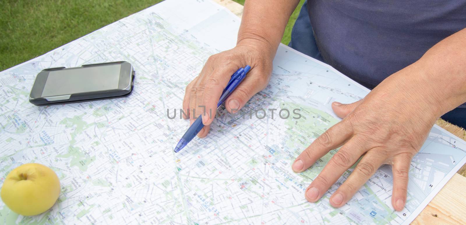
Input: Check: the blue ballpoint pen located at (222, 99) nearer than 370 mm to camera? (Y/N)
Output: N
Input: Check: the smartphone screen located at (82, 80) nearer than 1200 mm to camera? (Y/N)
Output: Y
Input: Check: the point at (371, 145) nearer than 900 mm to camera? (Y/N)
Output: Y
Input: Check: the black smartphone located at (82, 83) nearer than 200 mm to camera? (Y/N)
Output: N
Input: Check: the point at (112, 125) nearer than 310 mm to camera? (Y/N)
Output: N
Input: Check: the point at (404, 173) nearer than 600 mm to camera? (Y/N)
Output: Y
